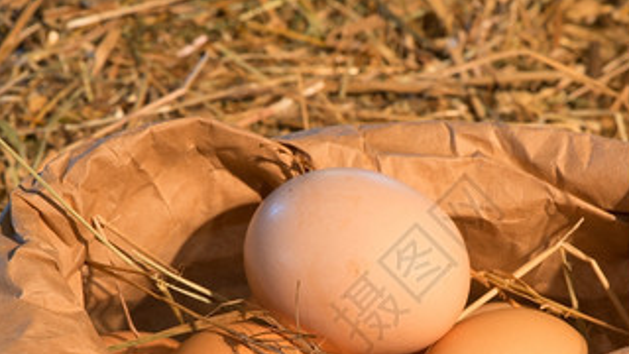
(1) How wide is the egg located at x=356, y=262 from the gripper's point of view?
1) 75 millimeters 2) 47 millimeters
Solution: 2) 47 millimeters
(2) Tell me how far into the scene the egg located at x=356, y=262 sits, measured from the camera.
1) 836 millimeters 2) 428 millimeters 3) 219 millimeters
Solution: 2) 428 millimeters
